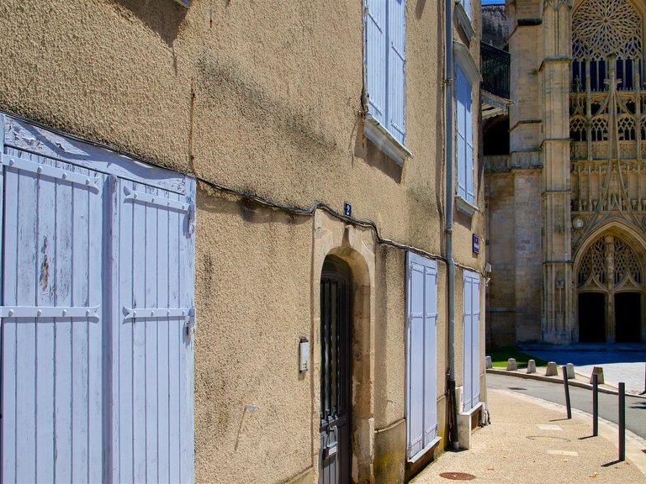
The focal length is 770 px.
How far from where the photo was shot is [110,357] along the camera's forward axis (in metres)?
2.95

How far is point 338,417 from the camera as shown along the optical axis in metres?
6.16

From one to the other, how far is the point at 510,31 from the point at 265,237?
35342mm

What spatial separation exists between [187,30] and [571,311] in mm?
31688

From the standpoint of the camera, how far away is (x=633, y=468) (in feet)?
27.3

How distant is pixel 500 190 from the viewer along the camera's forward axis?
35.8 meters

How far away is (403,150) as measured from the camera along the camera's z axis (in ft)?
24.0

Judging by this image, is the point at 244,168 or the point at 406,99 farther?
the point at 406,99

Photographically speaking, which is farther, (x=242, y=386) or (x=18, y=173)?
(x=242, y=386)

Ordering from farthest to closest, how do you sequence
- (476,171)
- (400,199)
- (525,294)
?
(525,294), (476,171), (400,199)

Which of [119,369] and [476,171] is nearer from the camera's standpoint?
[119,369]

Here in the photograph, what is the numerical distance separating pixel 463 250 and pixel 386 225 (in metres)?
4.05

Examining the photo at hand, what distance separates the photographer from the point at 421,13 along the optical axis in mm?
8267

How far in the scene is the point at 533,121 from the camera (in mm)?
34915

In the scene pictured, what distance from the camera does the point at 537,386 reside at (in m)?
18.2

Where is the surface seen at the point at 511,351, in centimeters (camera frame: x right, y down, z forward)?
(743, 432, 3031)

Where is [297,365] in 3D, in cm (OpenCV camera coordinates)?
(-16, 79, 493)

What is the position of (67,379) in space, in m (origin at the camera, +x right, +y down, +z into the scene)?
(-0.89, 0.48, 2.72)

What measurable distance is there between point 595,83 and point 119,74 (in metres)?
35.1

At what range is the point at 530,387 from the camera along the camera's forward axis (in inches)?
699

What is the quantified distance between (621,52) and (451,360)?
99.3 ft

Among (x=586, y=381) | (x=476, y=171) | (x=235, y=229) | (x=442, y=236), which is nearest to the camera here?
(x=235, y=229)

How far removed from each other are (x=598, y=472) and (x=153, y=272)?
6454 millimetres
